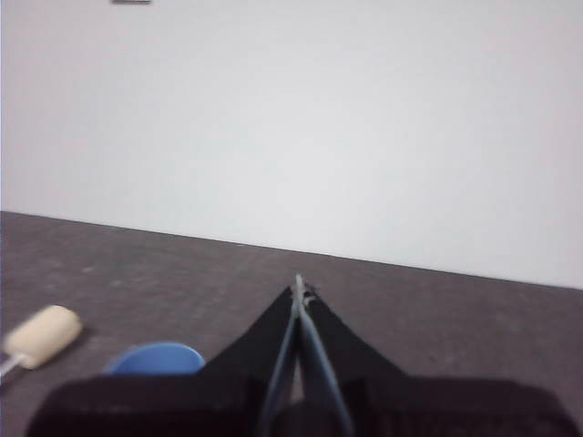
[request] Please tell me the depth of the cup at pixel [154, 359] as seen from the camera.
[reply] 0.373 metres
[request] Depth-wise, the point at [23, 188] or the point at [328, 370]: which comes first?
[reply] the point at [328, 370]
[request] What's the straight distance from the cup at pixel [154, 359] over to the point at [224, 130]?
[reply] 0.493 metres
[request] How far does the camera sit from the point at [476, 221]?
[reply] 0.740 metres
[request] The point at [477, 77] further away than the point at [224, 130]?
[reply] no
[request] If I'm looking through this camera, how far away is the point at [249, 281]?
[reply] 0.713 metres
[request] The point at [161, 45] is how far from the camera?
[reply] 0.734 metres
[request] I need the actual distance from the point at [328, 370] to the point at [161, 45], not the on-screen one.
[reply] 0.775 metres
